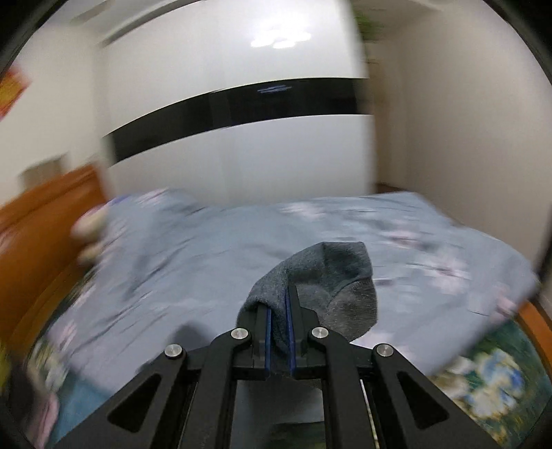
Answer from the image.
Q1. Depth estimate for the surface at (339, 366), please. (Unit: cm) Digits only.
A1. 5.6

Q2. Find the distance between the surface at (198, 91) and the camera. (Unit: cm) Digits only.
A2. 111.0

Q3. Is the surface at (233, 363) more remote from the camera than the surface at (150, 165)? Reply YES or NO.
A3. NO.

